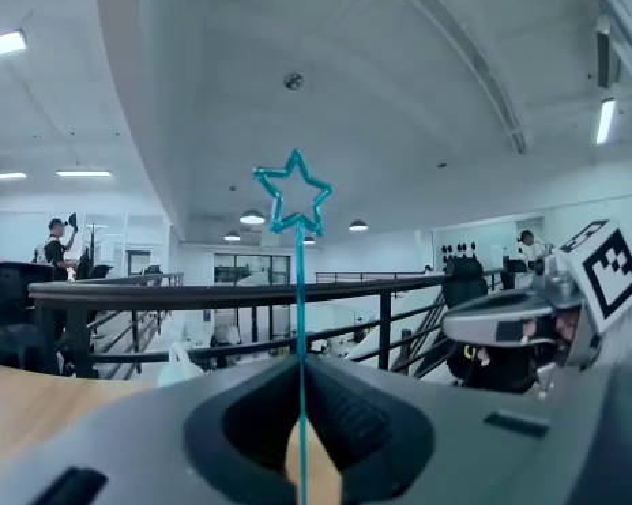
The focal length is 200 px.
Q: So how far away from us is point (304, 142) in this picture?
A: 357.9 centimetres.
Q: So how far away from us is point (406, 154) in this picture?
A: 400.8 centimetres.
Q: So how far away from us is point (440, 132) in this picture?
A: 326.6 centimetres.
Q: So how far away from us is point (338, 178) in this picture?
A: 503.3 centimetres.
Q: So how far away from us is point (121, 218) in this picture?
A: 348.0 centimetres.
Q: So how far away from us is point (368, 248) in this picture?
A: 634.1 centimetres.
